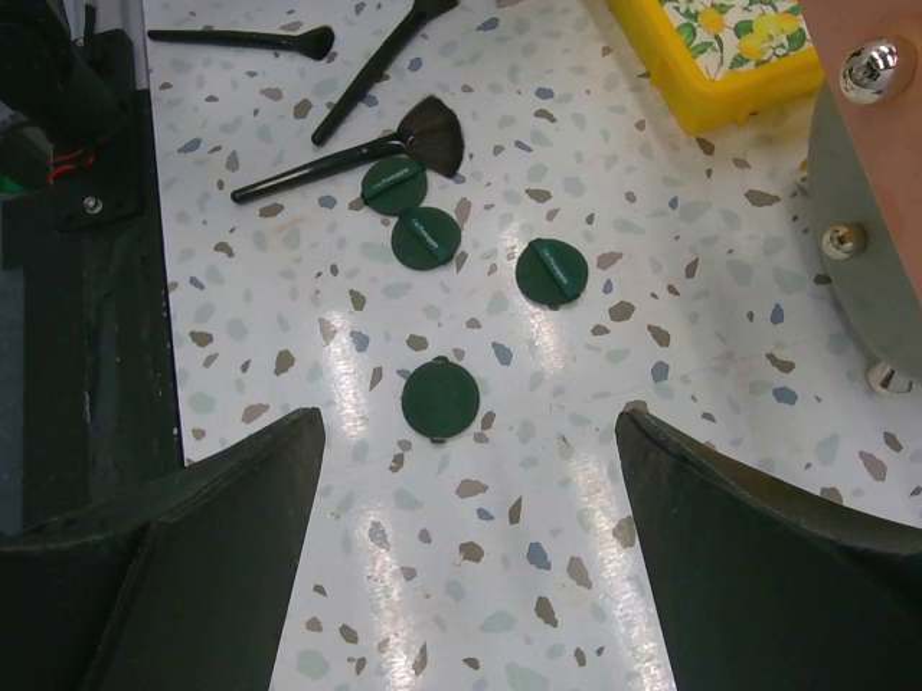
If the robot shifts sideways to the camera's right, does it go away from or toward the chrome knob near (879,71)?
toward
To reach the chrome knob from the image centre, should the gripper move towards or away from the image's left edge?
away from
